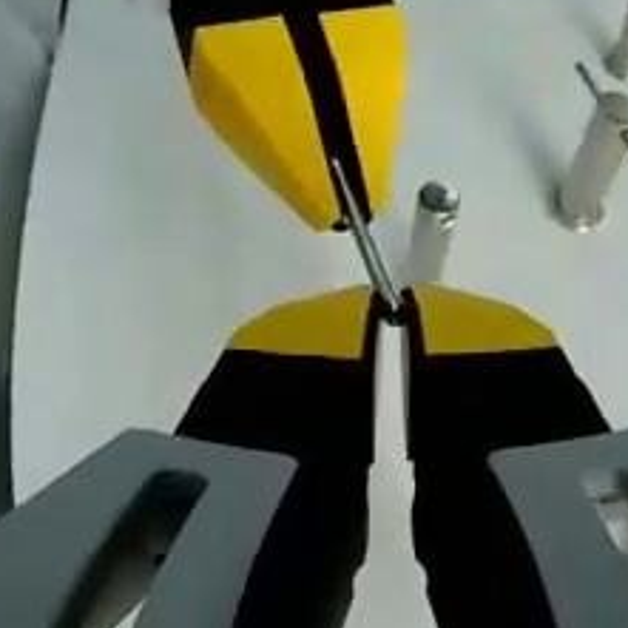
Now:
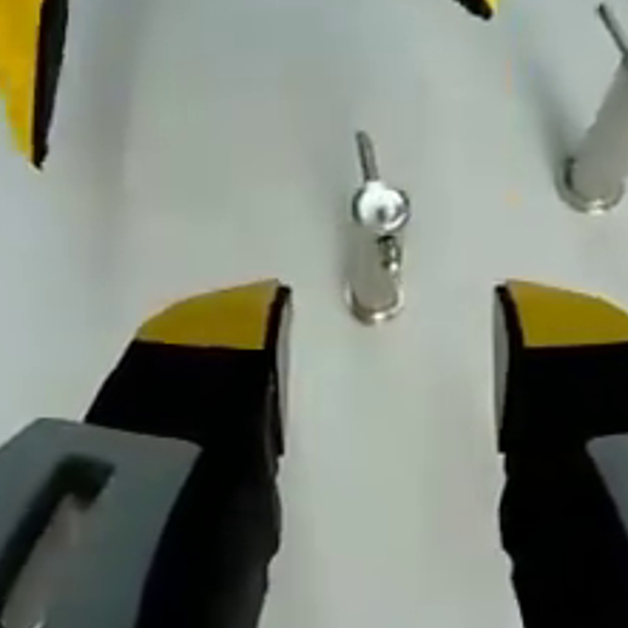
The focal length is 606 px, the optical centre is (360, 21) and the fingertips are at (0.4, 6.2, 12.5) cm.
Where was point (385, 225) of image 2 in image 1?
[447, 220]
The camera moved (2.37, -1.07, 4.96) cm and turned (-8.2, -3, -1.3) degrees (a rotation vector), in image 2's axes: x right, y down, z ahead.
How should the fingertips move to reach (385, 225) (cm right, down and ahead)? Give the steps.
Match in image 1: (447, 220)
Lens distortion: small
With the camera's turn undone = (447, 220) rotated by (8.2, 3, 1.3) degrees = (473, 131)
Parallax in y = 131 - 225 = -94 px
Pixels from centre = 131 - 21 = 110 px
Depth = (focal length * move down - pixels from centre * move ahead) / parallax = (606 * (-1.07) - 110 * 4.96) / (-94) = (-648.42 - 545.6) / (-94) = -1194.02 / (-94) = 12.7 cm
Right of the camera: about 0.5 cm
Down from the camera: about 4.5 cm
From the fingertips = (right, down, depth) - fingertips = (0.5, 4.5, 12.7) - (0.4, 6.2, 12.5) = (0.1, -1.7, 0.2) cm
Between the fingers? maybe
